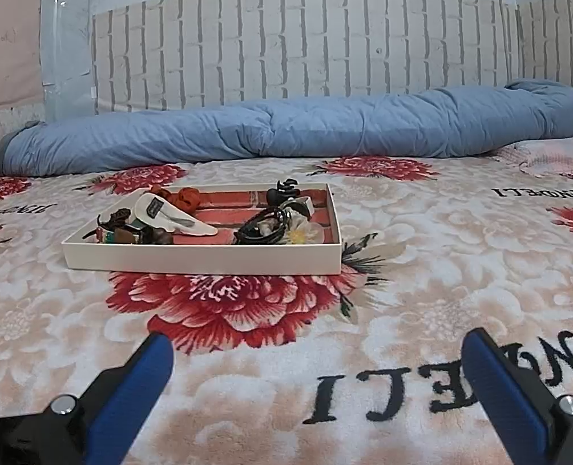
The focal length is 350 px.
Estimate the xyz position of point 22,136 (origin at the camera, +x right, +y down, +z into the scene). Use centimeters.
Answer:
(-95.7, -33.6, 96.5)

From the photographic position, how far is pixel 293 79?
1.250 meters

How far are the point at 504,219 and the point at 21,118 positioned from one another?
61.85 inches

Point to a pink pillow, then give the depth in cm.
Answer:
[571,153], 72.6 cm

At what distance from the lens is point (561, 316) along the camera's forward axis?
234 millimetres

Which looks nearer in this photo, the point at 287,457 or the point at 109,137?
the point at 287,457

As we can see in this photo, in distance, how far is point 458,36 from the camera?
44.88 inches

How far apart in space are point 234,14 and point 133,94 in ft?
1.703

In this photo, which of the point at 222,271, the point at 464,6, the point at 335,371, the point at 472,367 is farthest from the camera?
the point at 464,6

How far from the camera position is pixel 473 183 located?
636 mm

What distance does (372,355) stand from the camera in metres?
0.240

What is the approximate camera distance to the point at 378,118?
89.6 centimetres

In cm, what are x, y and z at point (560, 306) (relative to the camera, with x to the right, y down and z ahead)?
(25.1, 7.1, 24.7)

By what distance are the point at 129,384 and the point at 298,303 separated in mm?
242

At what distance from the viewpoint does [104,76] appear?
1242 mm

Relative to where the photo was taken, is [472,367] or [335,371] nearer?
[472,367]

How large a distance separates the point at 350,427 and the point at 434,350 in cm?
9.7

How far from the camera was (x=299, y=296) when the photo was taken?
32.8cm
